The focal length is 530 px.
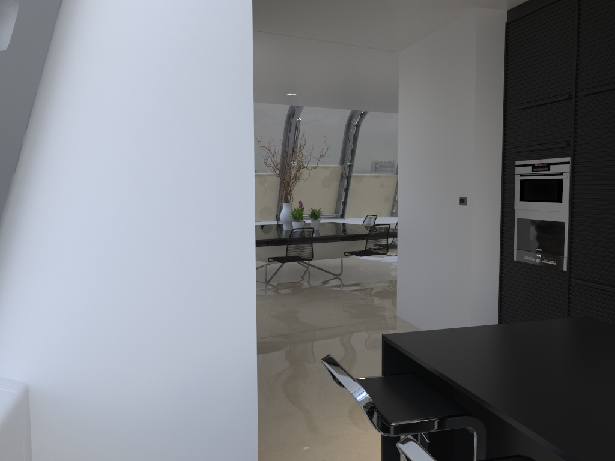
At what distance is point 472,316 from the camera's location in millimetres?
4539

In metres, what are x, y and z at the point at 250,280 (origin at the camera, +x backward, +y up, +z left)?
(-2.46, -0.23, 0.27)

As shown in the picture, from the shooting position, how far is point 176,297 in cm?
238

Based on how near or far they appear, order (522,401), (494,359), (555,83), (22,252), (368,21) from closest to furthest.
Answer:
1. (522,401)
2. (494,359)
3. (22,252)
4. (555,83)
5. (368,21)

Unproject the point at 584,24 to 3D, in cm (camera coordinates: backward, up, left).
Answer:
(-362, 140, -188)

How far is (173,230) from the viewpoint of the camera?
2.36m

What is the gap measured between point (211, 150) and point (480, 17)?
3027mm

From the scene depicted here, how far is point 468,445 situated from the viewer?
7.09 ft

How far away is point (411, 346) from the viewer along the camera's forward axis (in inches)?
78.4

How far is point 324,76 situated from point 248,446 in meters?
5.44

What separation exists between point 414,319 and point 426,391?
381cm

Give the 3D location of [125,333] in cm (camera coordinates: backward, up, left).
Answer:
(-234, -45, 80)

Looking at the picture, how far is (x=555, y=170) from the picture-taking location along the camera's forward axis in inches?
154

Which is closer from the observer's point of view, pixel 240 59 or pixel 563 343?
pixel 563 343

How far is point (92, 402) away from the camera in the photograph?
7.64 ft

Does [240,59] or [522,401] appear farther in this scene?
[240,59]

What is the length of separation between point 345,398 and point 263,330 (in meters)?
1.90

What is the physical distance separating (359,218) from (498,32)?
26.2 ft

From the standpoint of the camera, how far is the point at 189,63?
2.32m

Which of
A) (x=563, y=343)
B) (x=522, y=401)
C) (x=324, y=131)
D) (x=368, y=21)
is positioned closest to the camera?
(x=522, y=401)

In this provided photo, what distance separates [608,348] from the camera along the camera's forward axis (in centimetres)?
196

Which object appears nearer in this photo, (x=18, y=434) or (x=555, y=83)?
(x=18, y=434)

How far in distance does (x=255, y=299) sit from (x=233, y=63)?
107cm
